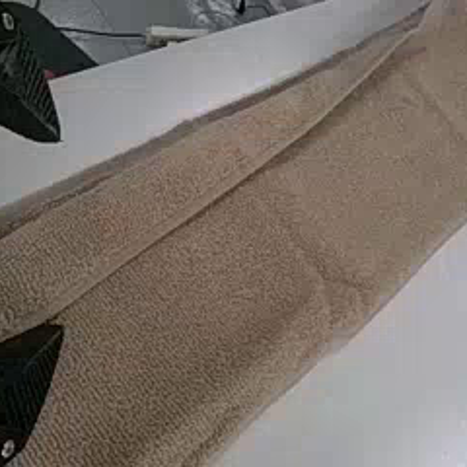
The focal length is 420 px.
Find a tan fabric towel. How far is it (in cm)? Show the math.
Pixel: (215, 255)
Endpoints: (182, 127), (301, 376)
Apparent span = sqrt((301 - 182)^2 + (376 - 127)^2) = 276 px
True span ≈ 15.6 cm
Depth = focal length * true span / apparent span = 420 * 15.6 / 276 = 23.7 cm
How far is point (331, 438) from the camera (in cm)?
21.1
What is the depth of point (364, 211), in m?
0.27
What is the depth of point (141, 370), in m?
0.19
